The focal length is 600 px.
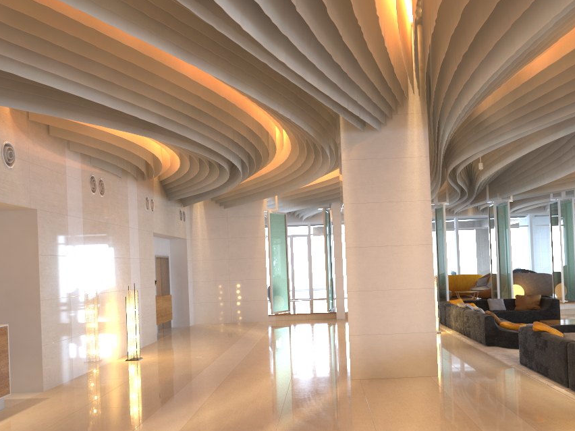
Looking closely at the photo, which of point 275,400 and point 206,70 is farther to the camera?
point 275,400

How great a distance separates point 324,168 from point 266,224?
7302 mm

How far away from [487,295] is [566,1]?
685 inches

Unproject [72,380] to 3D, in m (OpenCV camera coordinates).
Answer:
(-3.37, 2.59, 9.46)

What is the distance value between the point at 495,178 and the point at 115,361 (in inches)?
471

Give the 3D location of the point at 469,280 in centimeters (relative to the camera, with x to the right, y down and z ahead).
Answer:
(689, 247, 2220)

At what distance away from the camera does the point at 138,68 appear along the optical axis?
682cm

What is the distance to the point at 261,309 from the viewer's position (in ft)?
60.0

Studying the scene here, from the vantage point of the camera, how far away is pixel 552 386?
23.4 feet

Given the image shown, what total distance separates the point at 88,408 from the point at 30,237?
277cm

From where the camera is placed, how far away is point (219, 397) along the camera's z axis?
24.9 feet

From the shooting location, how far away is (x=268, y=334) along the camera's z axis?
48.1 feet

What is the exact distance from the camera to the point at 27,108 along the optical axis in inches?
277

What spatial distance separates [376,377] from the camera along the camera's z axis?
828 centimetres

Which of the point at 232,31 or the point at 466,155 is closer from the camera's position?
the point at 232,31

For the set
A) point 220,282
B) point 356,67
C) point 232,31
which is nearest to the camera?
point 232,31

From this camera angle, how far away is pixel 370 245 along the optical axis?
8437 mm

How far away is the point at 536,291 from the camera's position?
20379 mm

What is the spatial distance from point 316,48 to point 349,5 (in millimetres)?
558

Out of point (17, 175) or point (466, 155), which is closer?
point (17, 175)

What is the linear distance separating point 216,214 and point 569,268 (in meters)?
11.1

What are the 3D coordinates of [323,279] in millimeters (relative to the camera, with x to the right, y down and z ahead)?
(1554, 2760, 25586)

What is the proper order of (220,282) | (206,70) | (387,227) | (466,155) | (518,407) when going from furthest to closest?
(220,282), (466,155), (387,227), (518,407), (206,70)
